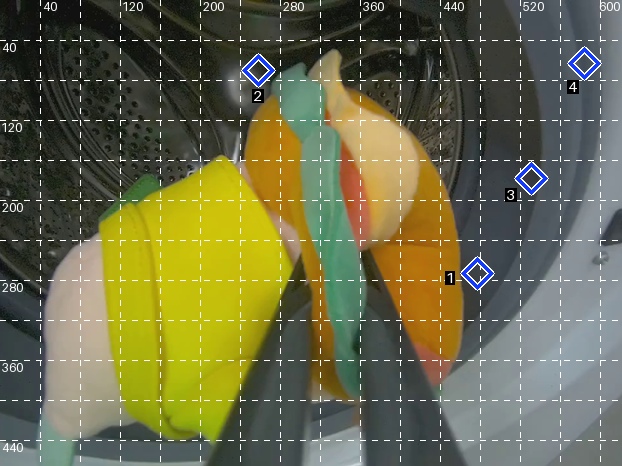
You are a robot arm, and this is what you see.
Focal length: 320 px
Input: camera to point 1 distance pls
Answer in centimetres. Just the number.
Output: 16.5
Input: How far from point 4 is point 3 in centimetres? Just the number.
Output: 4.4
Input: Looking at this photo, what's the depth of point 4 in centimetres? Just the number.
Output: 9.0
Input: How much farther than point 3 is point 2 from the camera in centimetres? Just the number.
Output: 31.4
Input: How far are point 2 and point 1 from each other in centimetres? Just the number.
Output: 39.6
